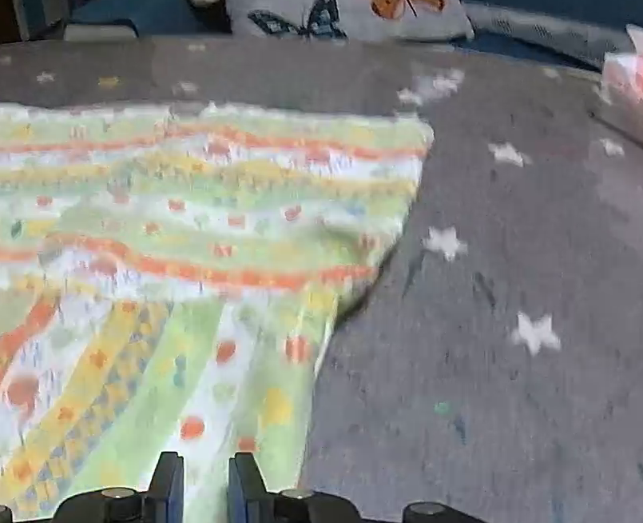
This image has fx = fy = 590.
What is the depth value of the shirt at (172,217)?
Approximately 30.4 centimeters.
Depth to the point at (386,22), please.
141.4 centimeters from the camera.
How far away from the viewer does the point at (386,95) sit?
44.7 centimeters.
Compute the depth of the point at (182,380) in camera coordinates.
I'd estimate 20.6 centimeters.
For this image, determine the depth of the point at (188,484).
Looks like 17.1 centimeters.
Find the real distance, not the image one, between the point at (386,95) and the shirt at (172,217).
The distance is about 21.9 centimeters.
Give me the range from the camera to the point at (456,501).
Maybe 18.1 centimeters.
